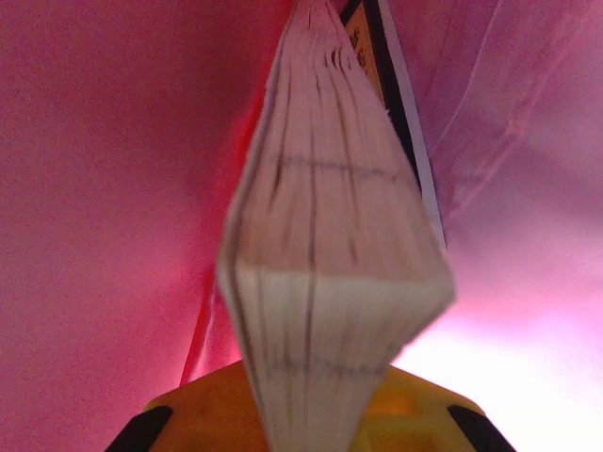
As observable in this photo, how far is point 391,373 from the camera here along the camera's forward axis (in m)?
0.07

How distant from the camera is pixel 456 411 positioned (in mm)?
61

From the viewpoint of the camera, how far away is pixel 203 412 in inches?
2.43

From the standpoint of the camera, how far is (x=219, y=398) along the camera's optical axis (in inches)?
2.65

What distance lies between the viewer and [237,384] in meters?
0.07

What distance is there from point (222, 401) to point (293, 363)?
2.1 centimetres

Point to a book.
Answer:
(330, 245)

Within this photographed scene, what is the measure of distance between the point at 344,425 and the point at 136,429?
3.2 cm

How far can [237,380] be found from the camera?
73 millimetres

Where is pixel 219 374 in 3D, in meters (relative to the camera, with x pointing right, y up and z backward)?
(-0.017, -0.030, -0.076)

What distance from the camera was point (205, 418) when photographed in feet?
0.20

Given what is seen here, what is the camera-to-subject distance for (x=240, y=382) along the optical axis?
0.07 metres

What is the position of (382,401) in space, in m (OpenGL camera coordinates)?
(0.015, -0.032, -0.069)
